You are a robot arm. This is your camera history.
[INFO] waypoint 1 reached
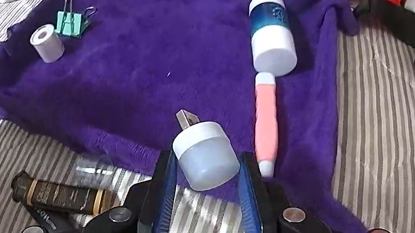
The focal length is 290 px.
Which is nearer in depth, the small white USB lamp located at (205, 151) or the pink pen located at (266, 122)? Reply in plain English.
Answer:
Of the small white USB lamp located at (205, 151) and the pink pen located at (266, 122), the lower depth value goes to the small white USB lamp.
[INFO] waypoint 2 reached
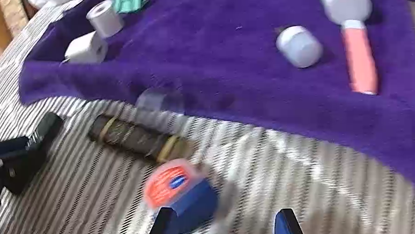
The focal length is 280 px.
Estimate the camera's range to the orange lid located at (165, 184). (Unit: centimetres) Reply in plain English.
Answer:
In camera coordinates, the orange lid located at (165, 184) has a depth of 14.7 cm.
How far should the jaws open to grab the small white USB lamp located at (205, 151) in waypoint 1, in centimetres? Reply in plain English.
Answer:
The small white USB lamp located at (205, 151) in waypoint 1 is roughly 2.2 cm across.
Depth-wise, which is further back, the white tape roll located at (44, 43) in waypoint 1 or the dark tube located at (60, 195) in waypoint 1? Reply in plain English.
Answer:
From the camera's viewpoint, the farther of the white tape roll located at (44, 43) in waypoint 1 and the dark tube located at (60, 195) in waypoint 1 is the white tape roll.
